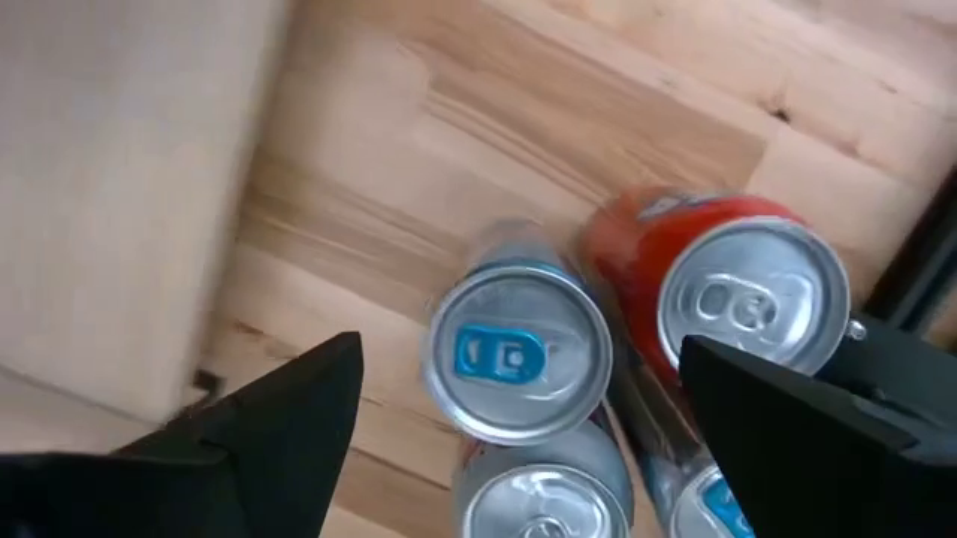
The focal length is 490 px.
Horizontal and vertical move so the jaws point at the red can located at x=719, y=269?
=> 2.2 inches to the right, 0.3 inches up
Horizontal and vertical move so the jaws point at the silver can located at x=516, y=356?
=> 0.1 inches to the left, 0.6 inches down
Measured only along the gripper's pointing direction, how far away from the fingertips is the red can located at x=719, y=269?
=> around 1.3 inches
